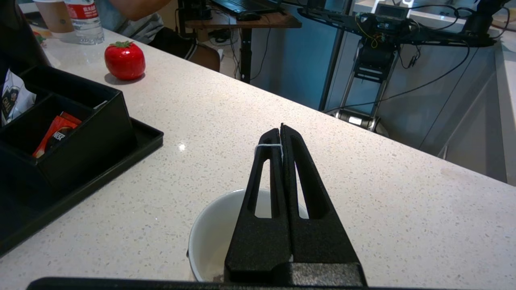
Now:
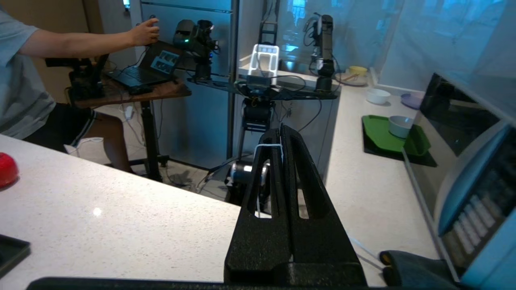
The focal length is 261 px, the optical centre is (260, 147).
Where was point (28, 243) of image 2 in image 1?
[162, 133]
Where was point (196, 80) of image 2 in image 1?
[308, 11]
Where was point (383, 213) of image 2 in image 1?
out of view
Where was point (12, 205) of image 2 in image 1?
[140, 97]
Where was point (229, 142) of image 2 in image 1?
[325, 92]
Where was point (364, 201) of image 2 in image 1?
out of view
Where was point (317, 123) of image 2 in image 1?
[446, 79]
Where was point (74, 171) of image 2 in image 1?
[196, 76]
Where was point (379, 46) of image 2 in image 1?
out of view
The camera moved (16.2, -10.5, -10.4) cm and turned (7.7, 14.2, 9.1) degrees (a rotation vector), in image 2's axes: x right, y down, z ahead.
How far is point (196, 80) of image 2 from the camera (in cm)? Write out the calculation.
Match in image 1: (308, 11)
Lens distortion: small
Corrected for the turn = (308, 11) rotated by (-7.7, -14.2, -9.1) degrees = (224, 53)
Shift in x = 224 - 196 = 28 px
Pixels from centre = 224 - 260 = -36 px
Depth = (focal length * move right - pixels from centre * move ahead) / shift = (261 * 16.2 - (-36) * (-10.4)) / 28 = (4228.2 - 374.4) / 28 = 3853.8 / 28 = 137.6 cm
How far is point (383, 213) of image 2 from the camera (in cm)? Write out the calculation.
Match in image 1: out of view, so can't triangulate
Depth ~ 59.9 cm
